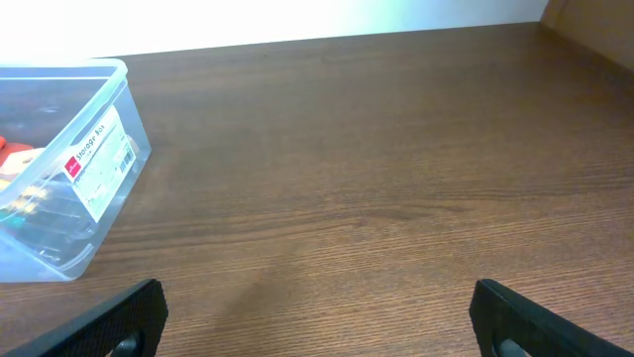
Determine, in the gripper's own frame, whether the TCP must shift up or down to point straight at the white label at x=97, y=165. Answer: In the gripper's own frame, the vertical direction toward the white label at x=97, y=165 is down.
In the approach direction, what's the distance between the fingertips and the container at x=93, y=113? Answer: Along the tool axis, the container at x=93, y=113 sits beyond the tool tip by 16.3 centimeters.
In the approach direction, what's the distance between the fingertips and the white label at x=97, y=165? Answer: Along the tool axis, the white label at x=97, y=165 sits beyond the tool tip by 15.6 centimeters.
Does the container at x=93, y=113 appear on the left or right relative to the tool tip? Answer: Compared with the jaws, the container at x=93, y=113 is off to the left.
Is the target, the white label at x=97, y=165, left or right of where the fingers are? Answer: In this image, the white label at x=97, y=165 sits on the gripper's left.
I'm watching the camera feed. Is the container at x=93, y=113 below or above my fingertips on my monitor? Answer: In the image, the container at x=93, y=113 is above the fingertips.
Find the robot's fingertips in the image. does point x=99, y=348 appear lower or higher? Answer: In the image, point x=99, y=348 appears lower than the robot's fingertips.
